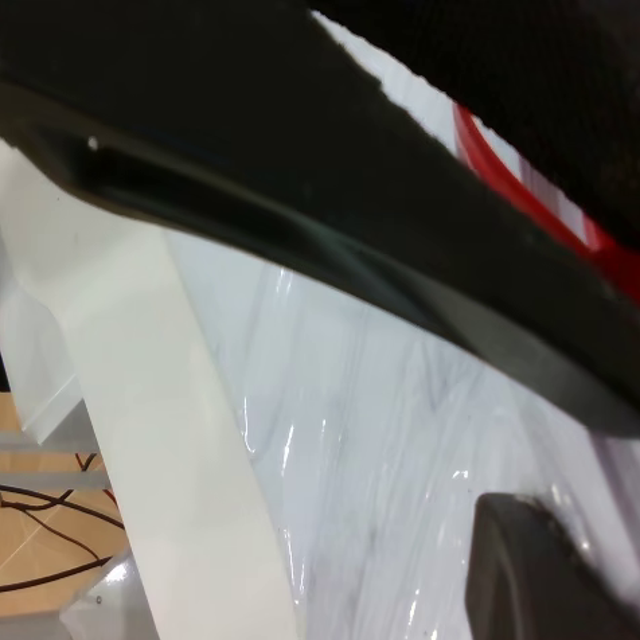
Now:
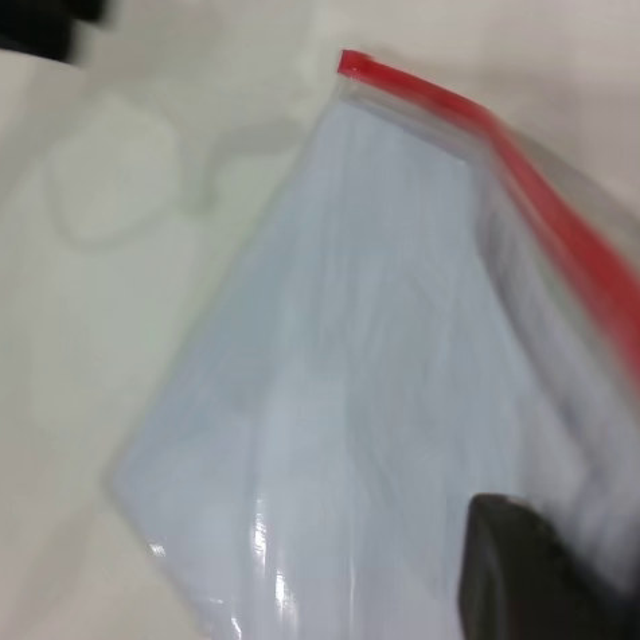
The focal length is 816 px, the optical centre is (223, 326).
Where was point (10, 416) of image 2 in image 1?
[174, 267]
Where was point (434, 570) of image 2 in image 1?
out of view
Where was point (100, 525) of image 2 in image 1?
[300, 431]
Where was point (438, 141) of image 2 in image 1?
out of view
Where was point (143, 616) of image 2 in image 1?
[361, 562]
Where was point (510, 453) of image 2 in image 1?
out of view
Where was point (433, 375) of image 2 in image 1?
out of view
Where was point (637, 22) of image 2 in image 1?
out of view
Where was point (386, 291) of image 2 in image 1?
out of view
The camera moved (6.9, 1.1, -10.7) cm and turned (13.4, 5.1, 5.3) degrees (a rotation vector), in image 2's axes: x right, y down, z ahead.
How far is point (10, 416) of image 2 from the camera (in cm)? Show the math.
In image 1: (174, 267)
Lens distortion: small
Without the rotation = (174, 267) rotated by (-13.4, -5.1, -5.3) degrees = (103, 468)
Shift in x = 103 - 10 = 93 px
Pixels from centre = 103 - 223 = -120 px
Depth = (focal length * move right - pixels from centre * move ahead) / shift = (816 * 6.9 - (-120) * (-10.7)) / 93 = (5630.4 - 1284) / 93 = 4346.4 / 93 = 46.7 cm
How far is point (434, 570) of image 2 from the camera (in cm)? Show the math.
In image 1: out of view, so can't triangulate
Depth by eye ~ 27.2 cm
